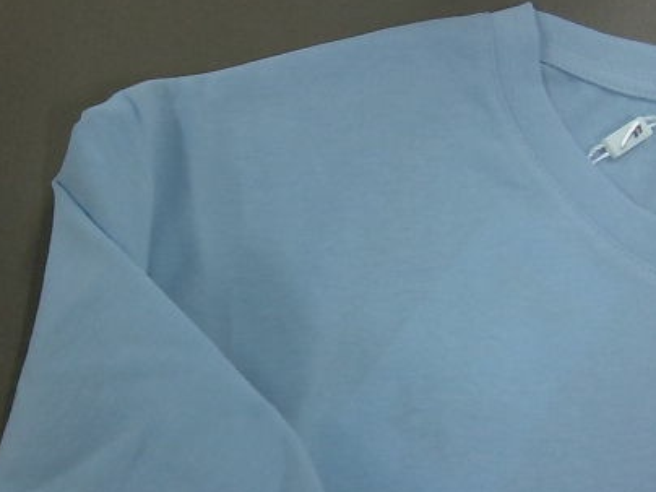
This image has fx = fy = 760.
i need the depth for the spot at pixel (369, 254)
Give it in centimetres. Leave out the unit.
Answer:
25.0
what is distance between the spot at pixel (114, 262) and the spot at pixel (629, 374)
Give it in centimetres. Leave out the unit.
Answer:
16.6
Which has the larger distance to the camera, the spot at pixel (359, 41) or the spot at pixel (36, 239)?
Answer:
spot at pixel (359, 41)
